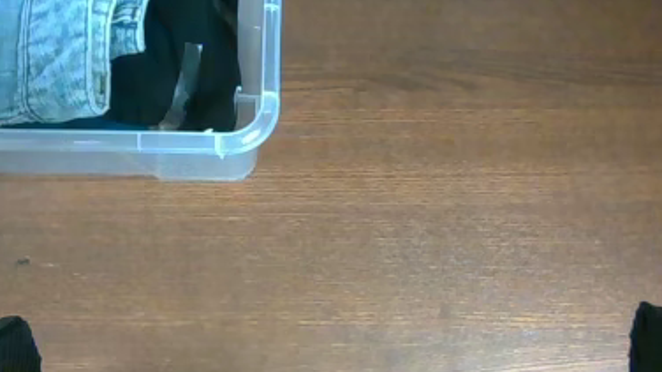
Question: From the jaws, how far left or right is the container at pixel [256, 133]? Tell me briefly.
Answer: For the container at pixel [256, 133]: 3.0 centimetres to the left.

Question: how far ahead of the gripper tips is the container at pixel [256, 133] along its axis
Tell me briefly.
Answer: About 21.2 centimetres along the axis.

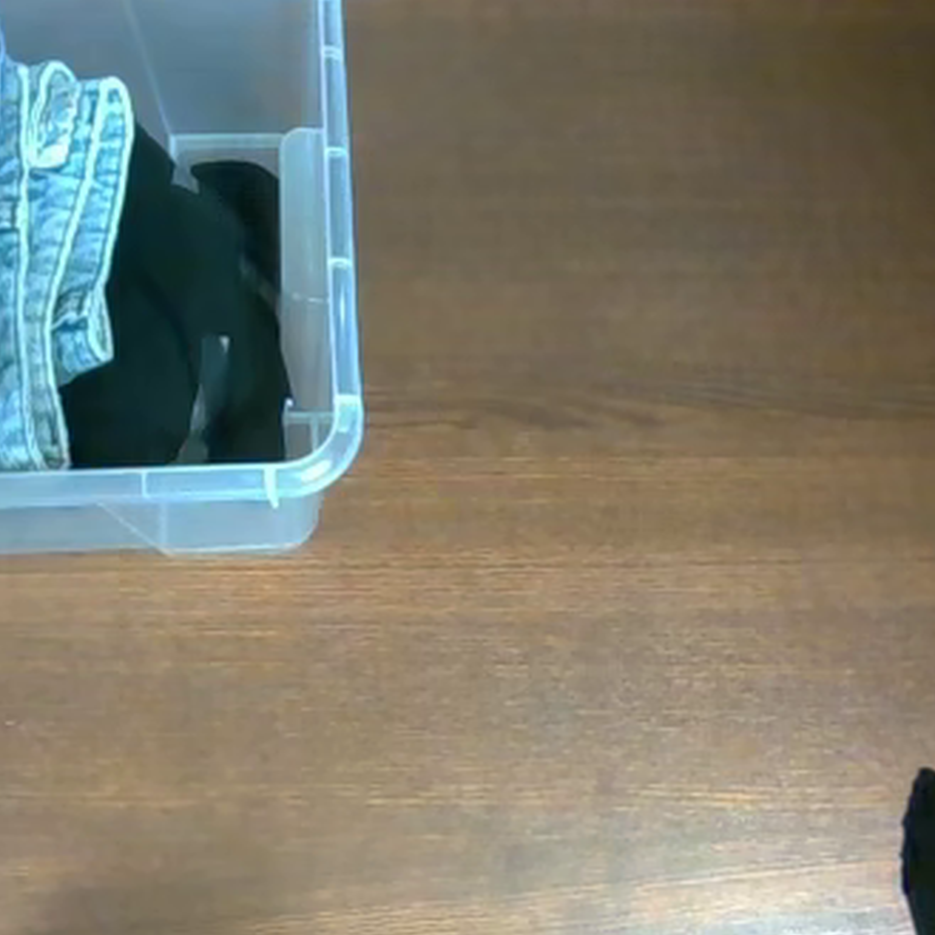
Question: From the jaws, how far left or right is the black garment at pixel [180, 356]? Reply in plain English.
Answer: For the black garment at pixel [180, 356]: 8.6 centimetres to the left.

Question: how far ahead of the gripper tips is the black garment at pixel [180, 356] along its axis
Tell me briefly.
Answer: About 29.7 centimetres along the axis.

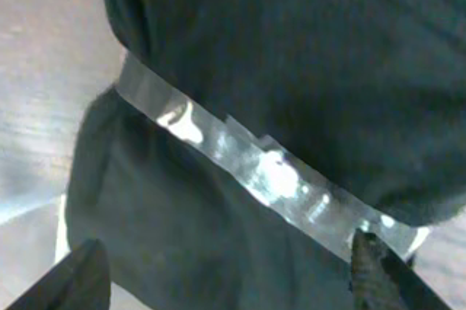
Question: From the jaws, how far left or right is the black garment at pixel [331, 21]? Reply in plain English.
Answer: For the black garment at pixel [331, 21]: 2.8 centimetres to the right.

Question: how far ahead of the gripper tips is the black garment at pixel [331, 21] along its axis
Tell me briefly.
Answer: About 3.4 centimetres along the axis.

